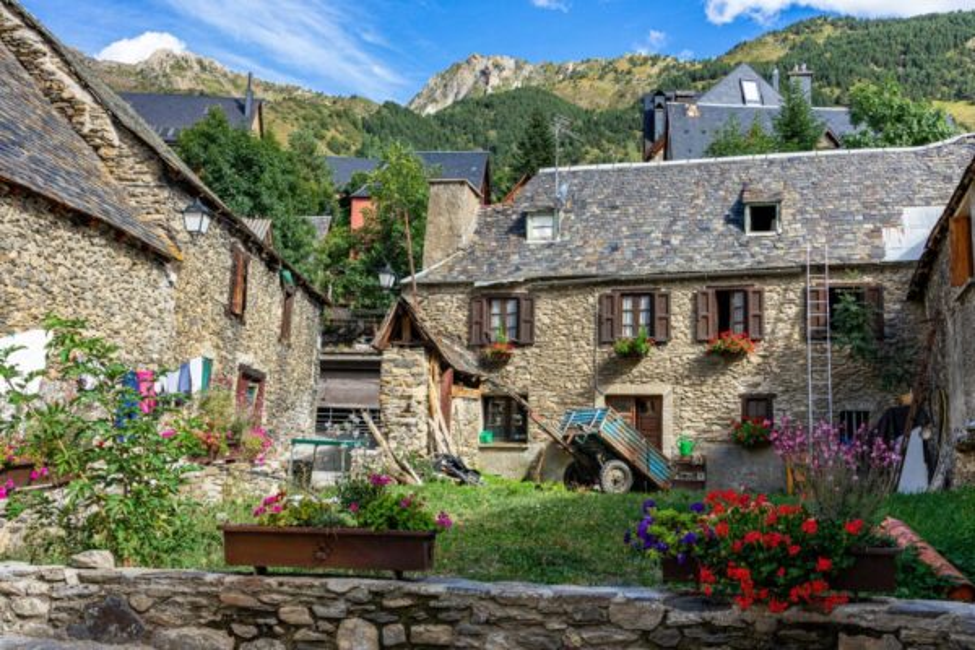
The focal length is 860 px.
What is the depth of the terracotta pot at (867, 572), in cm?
431.2
